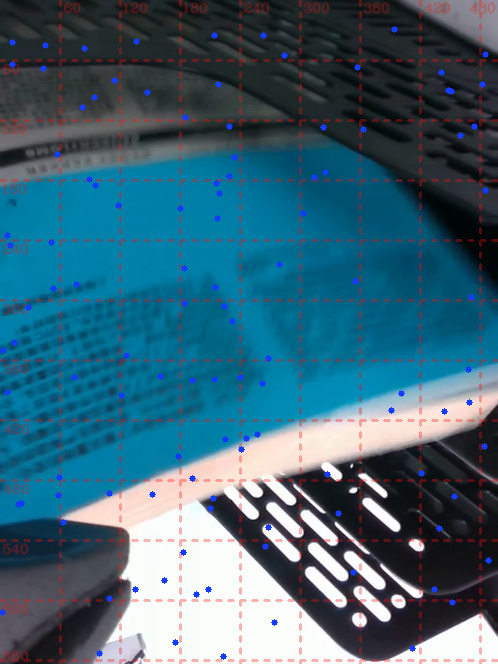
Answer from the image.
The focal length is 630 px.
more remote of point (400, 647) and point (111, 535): point (400, 647)
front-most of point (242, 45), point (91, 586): point (91, 586)
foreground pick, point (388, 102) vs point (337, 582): point (388, 102)
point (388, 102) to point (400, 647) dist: 263 mm
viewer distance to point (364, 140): 193 mm
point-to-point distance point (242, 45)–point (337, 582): 272 mm
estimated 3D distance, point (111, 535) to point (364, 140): 139 mm
